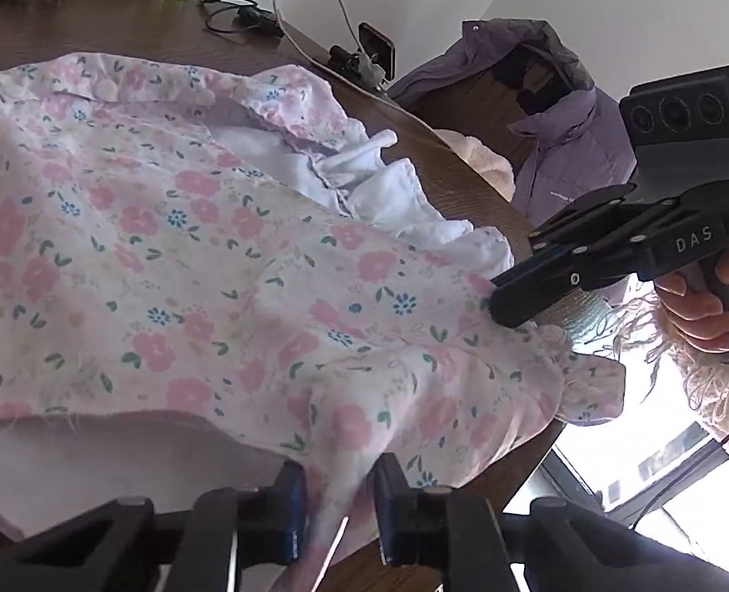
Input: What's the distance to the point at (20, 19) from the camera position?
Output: about 34.0 centimetres
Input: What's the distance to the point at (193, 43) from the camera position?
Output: about 46.0 centimetres
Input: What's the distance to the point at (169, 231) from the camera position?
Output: about 23.0 centimetres
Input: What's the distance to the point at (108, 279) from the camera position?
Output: about 18.6 centimetres
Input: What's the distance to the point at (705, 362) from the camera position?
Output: about 29.7 centimetres
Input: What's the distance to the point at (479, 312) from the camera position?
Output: about 23.4 centimetres
